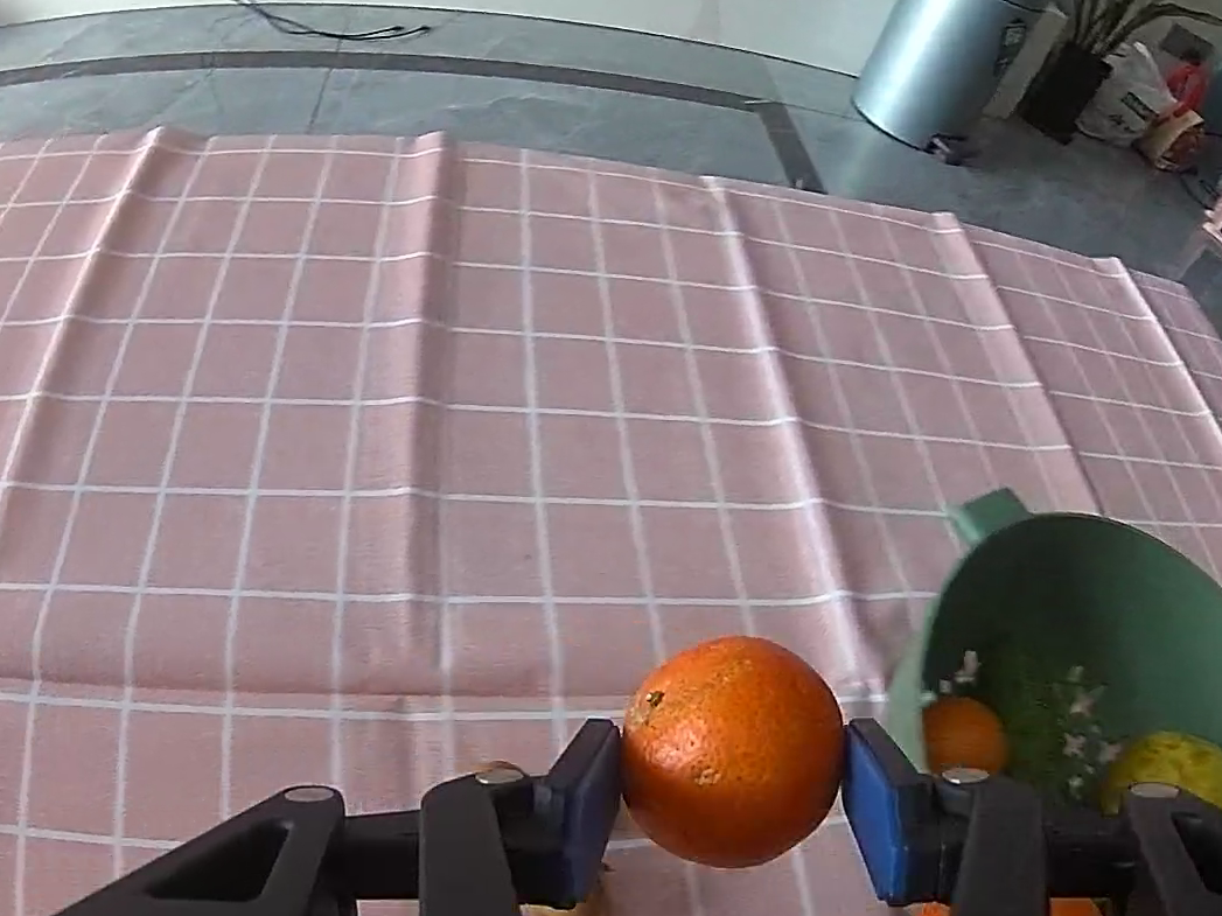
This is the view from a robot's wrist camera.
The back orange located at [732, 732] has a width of 1.4 in.
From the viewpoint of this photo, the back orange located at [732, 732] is 5.3 in away.
